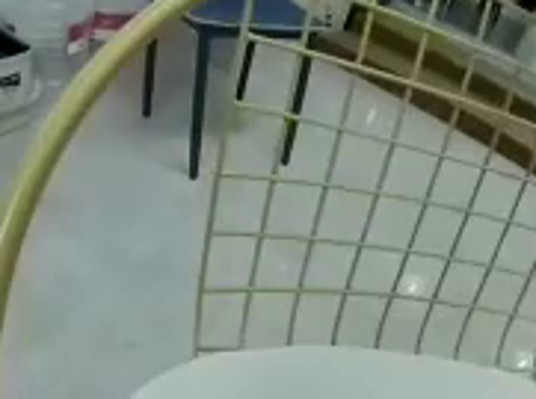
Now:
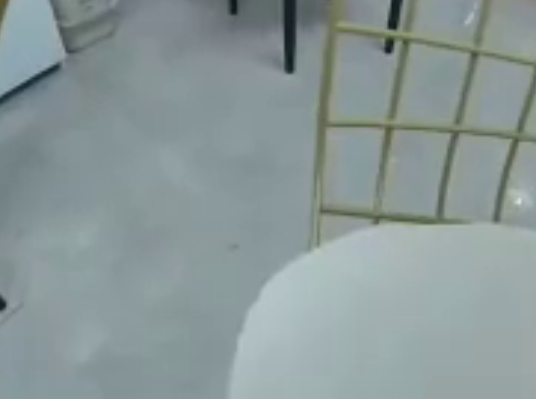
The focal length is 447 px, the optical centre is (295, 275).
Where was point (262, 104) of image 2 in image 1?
[163, 208]
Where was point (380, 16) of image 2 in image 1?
[277, 126]
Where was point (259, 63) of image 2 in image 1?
[165, 167]
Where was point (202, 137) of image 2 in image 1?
[106, 236]
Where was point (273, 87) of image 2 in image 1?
[176, 191]
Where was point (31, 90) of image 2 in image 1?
out of view
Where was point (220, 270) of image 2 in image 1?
[115, 365]
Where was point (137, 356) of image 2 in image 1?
out of view
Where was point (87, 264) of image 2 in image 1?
out of view
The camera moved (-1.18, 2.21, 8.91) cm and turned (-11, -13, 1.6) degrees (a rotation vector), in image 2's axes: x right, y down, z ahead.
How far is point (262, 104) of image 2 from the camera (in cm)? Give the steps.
Match in image 1: (163, 208)
Lens distortion: too large to triangulate
Estimated depth ≈ 95.7 cm
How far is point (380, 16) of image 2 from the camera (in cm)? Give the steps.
Match in image 1: (277, 126)
Lens distortion: too large to triangulate
Estimated depth ≈ 122.6 cm
